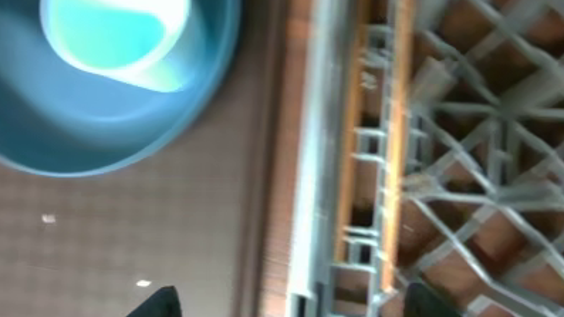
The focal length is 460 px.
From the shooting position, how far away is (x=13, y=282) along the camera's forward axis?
320 mm

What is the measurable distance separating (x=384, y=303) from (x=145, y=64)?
19.7 cm

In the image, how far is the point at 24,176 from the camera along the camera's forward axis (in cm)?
32.8

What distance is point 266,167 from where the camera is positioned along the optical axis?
30.6 centimetres

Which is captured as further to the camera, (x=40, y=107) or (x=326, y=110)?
(x=40, y=107)

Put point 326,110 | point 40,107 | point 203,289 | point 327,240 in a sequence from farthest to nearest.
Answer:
point 40,107, point 203,289, point 327,240, point 326,110

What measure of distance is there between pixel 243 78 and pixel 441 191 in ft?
0.486

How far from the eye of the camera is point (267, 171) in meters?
0.306

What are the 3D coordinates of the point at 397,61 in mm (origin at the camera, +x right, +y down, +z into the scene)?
(72, -61, 288)

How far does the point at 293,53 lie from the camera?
314 mm

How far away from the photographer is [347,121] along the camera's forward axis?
282 mm

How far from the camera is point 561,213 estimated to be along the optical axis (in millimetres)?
274

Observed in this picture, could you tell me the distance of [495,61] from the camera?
0.952 ft

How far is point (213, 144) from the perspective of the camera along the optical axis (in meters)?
0.313

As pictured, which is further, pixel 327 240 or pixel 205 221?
pixel 205 221

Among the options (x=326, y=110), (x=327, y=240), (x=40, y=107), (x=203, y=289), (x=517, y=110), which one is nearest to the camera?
(x=326, y=110)

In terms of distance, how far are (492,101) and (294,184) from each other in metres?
0.132

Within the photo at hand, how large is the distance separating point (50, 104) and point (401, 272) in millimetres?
266

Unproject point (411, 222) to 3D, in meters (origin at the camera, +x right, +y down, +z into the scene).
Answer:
(0.082, 0.040, 0.291)

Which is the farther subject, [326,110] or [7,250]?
[7,250]

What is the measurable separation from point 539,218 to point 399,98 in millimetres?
110

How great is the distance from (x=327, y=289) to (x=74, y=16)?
21.6 cm

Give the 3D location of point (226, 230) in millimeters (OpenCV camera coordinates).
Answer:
(-36, 48, 305)
